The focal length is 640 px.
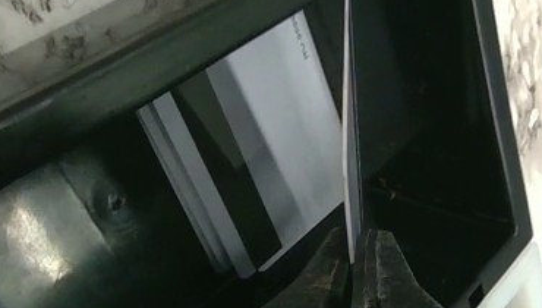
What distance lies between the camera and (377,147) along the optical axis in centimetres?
22.4

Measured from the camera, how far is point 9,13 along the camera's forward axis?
169 mm

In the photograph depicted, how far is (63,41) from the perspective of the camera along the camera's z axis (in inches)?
6.82

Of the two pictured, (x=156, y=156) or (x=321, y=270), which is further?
(x=156, y=156)

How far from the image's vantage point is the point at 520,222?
193 millimetres

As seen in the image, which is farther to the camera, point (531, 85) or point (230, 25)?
point (531, 85)

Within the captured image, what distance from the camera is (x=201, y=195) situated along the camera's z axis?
20.2 centimetres

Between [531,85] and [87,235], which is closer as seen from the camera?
[87,235]

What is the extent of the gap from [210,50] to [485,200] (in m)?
0.12

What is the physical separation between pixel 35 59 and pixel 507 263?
0.15m

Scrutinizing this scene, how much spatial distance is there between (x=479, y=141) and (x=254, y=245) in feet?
0.27

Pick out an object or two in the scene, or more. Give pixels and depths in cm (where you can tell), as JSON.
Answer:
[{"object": "silvery card", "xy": [267, 135], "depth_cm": 21.1}, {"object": "thin credit card", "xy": [349, 99]}]

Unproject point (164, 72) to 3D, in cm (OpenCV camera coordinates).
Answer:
(-1.7, -1.3, 10.8)

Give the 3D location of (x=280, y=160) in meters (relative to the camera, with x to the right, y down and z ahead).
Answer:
(0.004, 0.002, 0.217)

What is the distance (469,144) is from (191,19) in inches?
4.25

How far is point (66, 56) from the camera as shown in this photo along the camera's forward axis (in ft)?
0.54

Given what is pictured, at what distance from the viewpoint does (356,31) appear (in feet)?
0.63

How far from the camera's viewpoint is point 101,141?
0.608 ft
